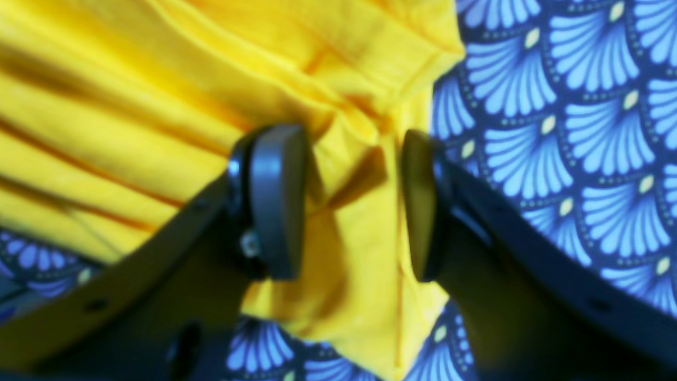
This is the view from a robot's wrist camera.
1. the depth at the spot at pixel (247, 60), in centimeters? Format: JSON
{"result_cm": 10.1}
2. From this vantage point, how far off is the spot at pixel (399, 157), in centimeters? Format: JSON
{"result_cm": 10.8}
3. Let me know the depth of the spot at pixel (358, 86). [centimeters] Format: JSON
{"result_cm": 10.7}
